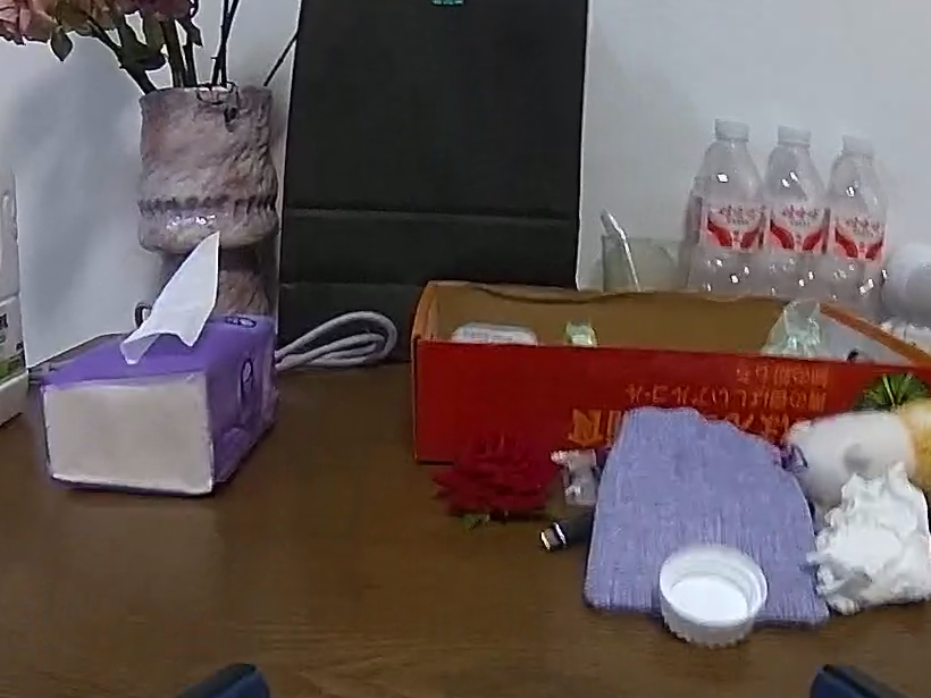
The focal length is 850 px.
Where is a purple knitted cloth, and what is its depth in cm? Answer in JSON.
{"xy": [680, 477], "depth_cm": 38.5}
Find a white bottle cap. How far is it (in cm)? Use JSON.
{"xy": [712, 590], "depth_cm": 31.2}
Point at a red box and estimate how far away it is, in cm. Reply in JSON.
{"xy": [579, 405], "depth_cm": 46.8}
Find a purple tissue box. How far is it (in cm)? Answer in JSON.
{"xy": [176, 421], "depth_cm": 39.3}
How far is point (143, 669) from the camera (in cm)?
26.9
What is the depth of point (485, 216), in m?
0.677
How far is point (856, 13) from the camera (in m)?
0.709
